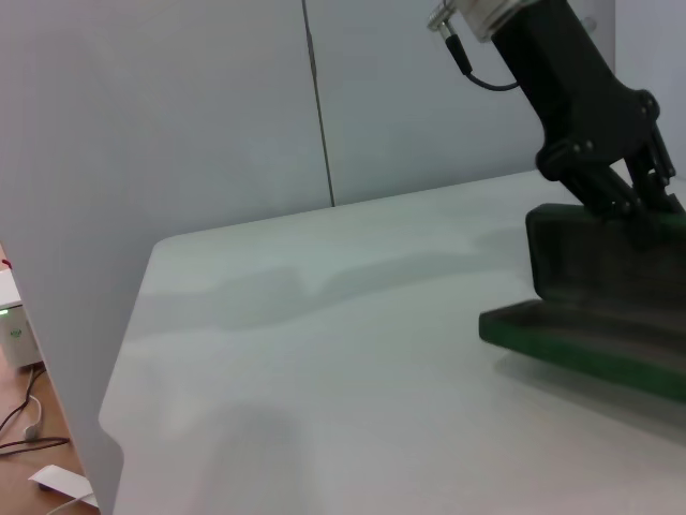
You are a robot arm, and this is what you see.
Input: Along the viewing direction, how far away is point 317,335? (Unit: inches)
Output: 19.6 in
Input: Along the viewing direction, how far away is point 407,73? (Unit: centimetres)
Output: 79.2 cm
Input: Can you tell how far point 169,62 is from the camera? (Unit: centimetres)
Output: 72.5 cm
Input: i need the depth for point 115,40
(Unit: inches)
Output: 27.8 in
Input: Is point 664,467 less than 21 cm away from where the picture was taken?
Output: nope
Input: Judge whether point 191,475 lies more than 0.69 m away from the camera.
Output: nope
